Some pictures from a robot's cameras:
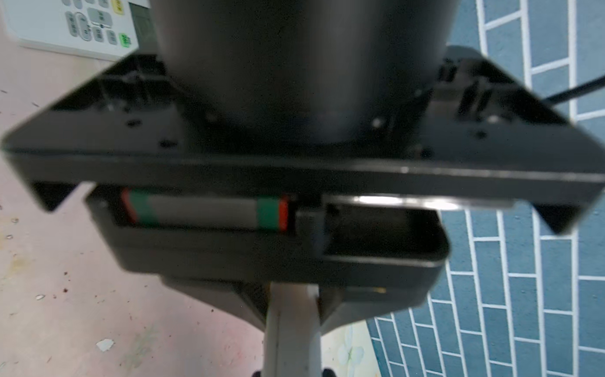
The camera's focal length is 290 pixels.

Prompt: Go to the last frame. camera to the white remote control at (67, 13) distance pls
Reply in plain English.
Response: The distance from the camera to the white remote control at (67, 13) is 225 mm.

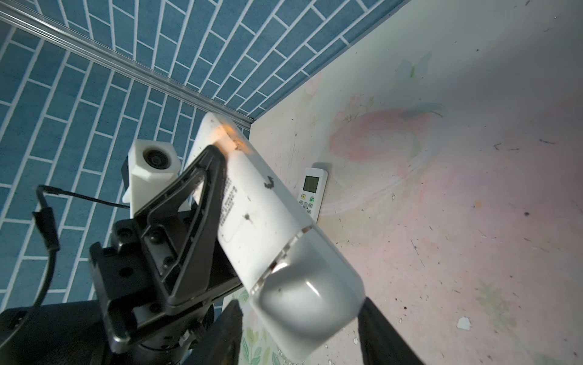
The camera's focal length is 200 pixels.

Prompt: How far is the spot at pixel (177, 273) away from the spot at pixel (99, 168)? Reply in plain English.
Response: The spot at pixel (177, 273) and the spot at pixel (99, 168) are 574 mm apart.

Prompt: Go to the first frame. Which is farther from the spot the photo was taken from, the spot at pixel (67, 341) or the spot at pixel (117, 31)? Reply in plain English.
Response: Of the spot at pixel (67, 341) and the spot at pixel (117, 31), the one with the larger depth is the spot at pixel (117, 31).

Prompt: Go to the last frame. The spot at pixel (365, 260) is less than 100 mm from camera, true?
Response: Nope.

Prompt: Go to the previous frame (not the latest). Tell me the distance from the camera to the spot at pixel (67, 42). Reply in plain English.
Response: From where the picture was taken, the spot at pixel (67, 42) is about 223 mm away.

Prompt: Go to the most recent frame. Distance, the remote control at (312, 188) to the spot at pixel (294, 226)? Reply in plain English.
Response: The distance of the remote control at (312, 188) from the spot at pixel (294, 226) is about 280 mm.

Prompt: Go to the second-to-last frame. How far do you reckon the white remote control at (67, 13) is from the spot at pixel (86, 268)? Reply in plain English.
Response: Between the white remote control at (67, 13) and the spot at pixel (86, 268), the distance is 182 mm.

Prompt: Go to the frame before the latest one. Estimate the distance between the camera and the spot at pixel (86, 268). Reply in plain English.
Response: The distance between the lens and the spot at pixel (86, 268) is 220 mm.

